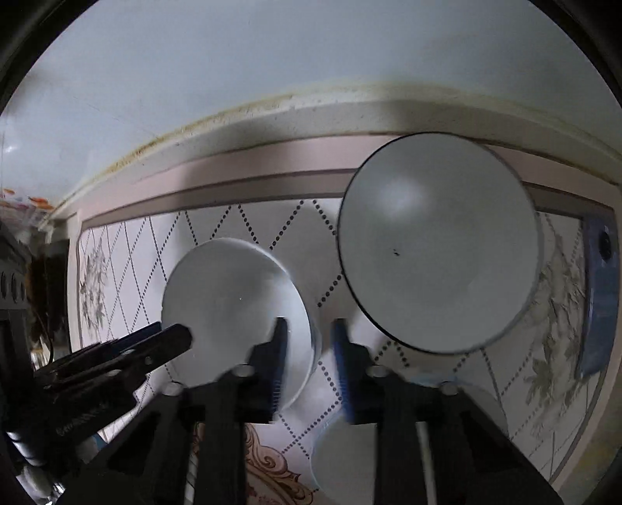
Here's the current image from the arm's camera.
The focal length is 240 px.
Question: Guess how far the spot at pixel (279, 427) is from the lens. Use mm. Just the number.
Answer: 177

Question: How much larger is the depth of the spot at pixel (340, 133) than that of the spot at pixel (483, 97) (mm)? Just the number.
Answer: 66

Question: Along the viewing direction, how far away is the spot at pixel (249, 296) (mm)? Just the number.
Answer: 177

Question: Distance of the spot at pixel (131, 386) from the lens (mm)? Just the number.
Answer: 84

